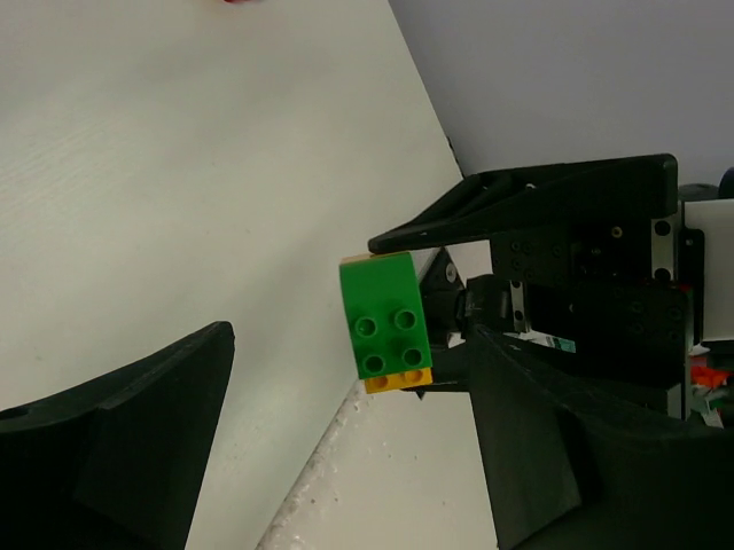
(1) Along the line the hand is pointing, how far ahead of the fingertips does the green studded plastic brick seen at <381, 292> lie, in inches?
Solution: 1.3
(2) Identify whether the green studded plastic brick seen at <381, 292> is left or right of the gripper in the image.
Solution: right
